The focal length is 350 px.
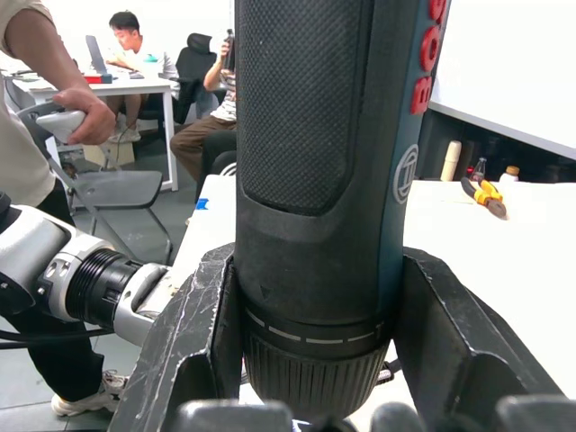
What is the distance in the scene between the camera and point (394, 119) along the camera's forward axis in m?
0.06

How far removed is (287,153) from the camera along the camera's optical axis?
62 mm

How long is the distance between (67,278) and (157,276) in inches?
2.43

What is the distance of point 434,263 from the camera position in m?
0.07

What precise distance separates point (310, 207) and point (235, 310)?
29 mm

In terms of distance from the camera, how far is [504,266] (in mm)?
460

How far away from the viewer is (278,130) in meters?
0.06

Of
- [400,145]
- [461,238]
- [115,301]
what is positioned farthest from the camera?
[461,238]

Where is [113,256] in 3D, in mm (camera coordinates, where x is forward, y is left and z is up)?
(268, 134, -34)

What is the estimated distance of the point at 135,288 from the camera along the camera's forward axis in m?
0.24

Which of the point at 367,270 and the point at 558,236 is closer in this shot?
the point at 367,270

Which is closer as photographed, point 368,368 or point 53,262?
point 368,368

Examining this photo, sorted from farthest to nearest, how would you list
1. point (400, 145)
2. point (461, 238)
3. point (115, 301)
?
point (461, 238) → point (115, 301) → point (400, 145)

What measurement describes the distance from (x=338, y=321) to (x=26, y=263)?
0.852ft

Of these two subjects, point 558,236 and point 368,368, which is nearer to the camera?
point 368,368

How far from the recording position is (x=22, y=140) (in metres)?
0.64

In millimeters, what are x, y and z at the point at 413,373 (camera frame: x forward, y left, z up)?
(76, -27, -35)

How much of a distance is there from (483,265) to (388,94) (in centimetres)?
47.6

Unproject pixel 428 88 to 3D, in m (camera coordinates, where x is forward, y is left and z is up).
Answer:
(0.063, -0.025, 0.022)

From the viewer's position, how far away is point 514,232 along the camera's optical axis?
21.83 inches

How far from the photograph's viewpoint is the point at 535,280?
0.44 m

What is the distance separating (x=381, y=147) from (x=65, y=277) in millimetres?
261

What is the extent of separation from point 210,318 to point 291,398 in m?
0.04
